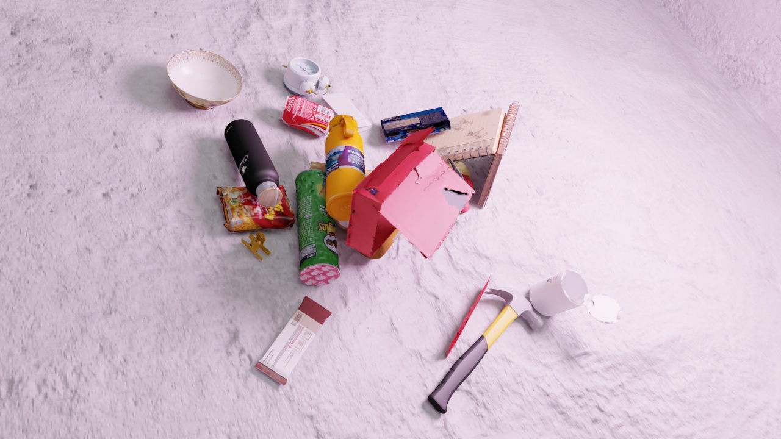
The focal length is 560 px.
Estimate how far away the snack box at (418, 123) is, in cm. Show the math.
Edge pixels: (382, 132), (448, 118)
True size across the view ≈ 15.6 cm
Size in the image = sqrt((448 - 382)^2 + (132 - 118)^2) = 67 px
Depth = focal length * true size / size in the image = 560 * 15.6 / 67 = 130.4 cm
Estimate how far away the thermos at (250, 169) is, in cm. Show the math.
Edge pixels: (235, 119), (273, 207)
True size across the view ≈ 17.5 cm
Size in the image = sqrt((273 - 235)^2 + (207 - 119)^2) = 96 px
Depth = focal length * true size / size in the image = 560 * 17.5 / 96 = 102.1 cm
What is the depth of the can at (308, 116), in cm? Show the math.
Edge pixels: (284, 107), (328, 124)
True size across the view ≈ 10.2 cm
Size in the image = sqrt((328 - 284)^2 + (124 - 107)^2) = 47 px
Depth = focal length * true size / size in the image = 560 * 10.2 / 47 = 121.5 cm
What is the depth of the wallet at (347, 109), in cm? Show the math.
Edge pixels: (329, 93), (366, 131)
True size across the view ≈ 12.2 cm
Size in the image = sqrt((366 - 329)^2 + (131 - 93)^2) = 53 px
Depth = focal length * true size / size in the image = 560 * 12.2 / 53 = 128.9 cm
